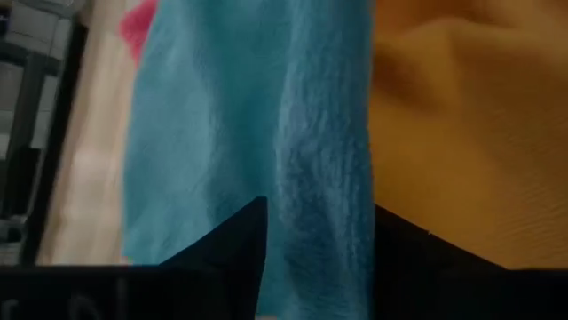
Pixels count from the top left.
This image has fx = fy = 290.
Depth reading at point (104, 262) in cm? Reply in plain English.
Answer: Approximately 26.9 cm.
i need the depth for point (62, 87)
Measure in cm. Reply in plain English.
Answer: 40.9 cm, roughly.
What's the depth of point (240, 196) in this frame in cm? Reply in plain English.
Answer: Around 12.6 cm.
